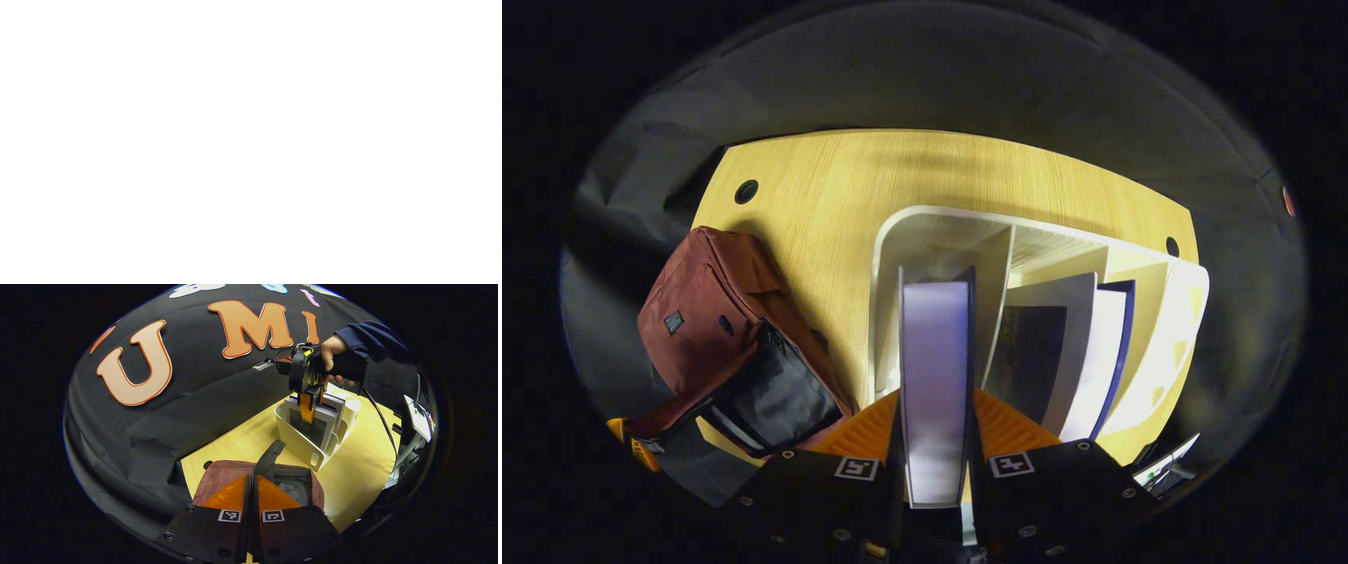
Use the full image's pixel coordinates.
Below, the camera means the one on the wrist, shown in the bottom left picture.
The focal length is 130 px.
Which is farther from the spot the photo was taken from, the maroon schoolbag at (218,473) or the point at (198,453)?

point at (198,453)

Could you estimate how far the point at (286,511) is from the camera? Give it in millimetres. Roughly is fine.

61

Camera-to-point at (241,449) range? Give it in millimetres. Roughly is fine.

541

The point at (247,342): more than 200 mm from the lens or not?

Yes

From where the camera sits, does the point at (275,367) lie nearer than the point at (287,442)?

No

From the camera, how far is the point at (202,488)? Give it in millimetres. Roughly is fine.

310

